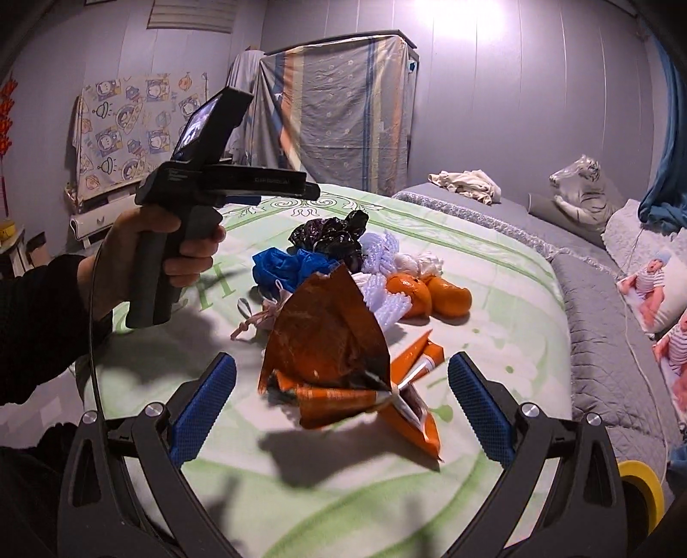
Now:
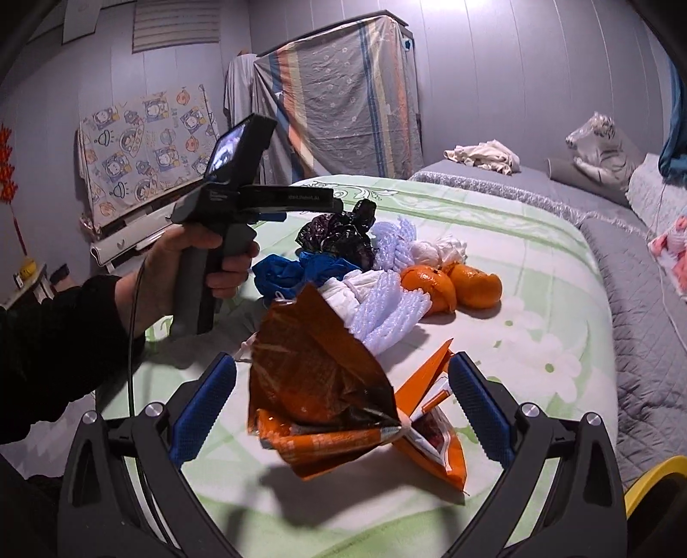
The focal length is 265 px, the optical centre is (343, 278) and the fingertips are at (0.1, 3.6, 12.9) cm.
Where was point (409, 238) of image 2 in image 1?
[393, 249]
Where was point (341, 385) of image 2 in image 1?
[349, 351]
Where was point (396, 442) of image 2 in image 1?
[383, 410]
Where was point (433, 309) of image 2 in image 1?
[412, 311]
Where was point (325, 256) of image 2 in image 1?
[318, 255]
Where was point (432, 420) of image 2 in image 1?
[410, 397]
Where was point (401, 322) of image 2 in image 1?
[386, 317]
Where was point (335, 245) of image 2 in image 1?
[328, 247]
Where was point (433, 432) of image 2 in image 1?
[413, 405]
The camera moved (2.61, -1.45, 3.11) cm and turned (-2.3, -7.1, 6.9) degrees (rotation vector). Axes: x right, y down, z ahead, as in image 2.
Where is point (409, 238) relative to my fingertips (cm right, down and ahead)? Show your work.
Same point in image 1: (393, 249)
Lens distortion: too large to triangulate
Depth ≈ 32.5 cm
Right of the camera ≈ 8.3 cm
Down from the camera ≈ -5.2 cm
From the fingertips = (right, down, depth) - fingertips = (8.3, -5.2, 32.5) - (0.1, 3.6, 12.9) = (8.2, -8.8, 19.6) cm
Would the fingertips close on that exact spot? no
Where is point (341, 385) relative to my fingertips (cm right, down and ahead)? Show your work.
Same point in image 1: (349, 351)
Lens distortion: small
With the camera's turn undone = (349, 351) rotated by (2.3, 7.1, -6.9) degrees = (390, 337)
Disparity in x = 390 - 341 = 49 px
Pixels from centre = 390 - 343 = 47 px
Depth = (focal length * move right - pixels from centre * move ahead) / disparity = (265 * 2.61 - 47 * 3.11) / 49 = (691.65 - 146.17) / 49 = 545.48 / 49 = 11.1 cm
Right of the camera ≈ -0.1 cm
Down from the camera ≈ 4.7 cm
From the fingertips = (right, down, depth) - fingertips = (-0.1, 4.7, 11.1) - (0.1, 3.6, 12.9) = (-0.2, 1.1, -1.8) cm
Would the fingertips close on that exact spot? yes
